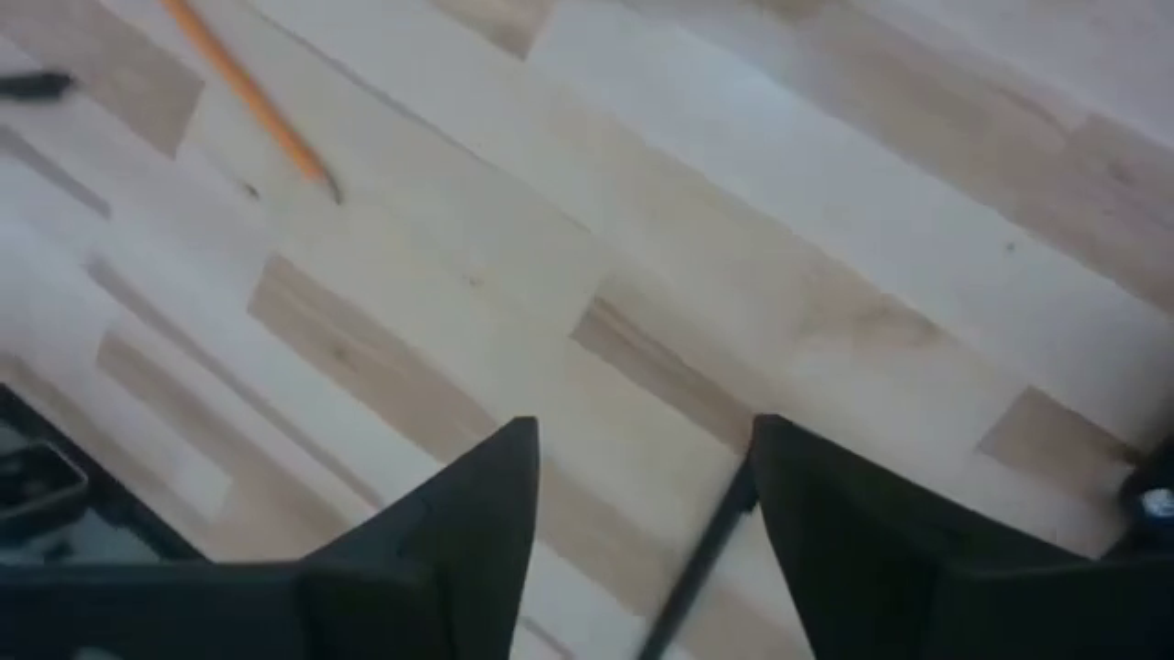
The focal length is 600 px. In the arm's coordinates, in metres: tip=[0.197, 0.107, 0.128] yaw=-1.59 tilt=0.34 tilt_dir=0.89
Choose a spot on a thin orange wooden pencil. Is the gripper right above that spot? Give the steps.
Thin orange wooden pencil: at (206, 43)
Spot straight below the gripper: (707, 328)
Gap right in the picture ≈ -0.245 m
Gap up in the picture ≈ 0.131 m
Picture right, in the arm's axes = (cos(yaw), sin(yaw)) = (cos(-1.59), sin(-1.59)) = (-0.019, -1.000)
Picture up, in the arm's axes = (-sin(yaw), cos(yaw)) = (1.000, -0.019)
Move = gap right · picture right + gap up · picture up = -0.245 · (-0.019, -1.000) + 0.131 · (1.000, -0.019) = (0.136, 0.243) m
Goal = tip + move = (0.197, 0.107) + (0.136, 0.243) = (0.333, 0.350) m
Distance to move = √(0.136² + 0.243²) = 0.278 m
Lined up (within 0.02 m)? 0.278 ≥ 0.02, so no
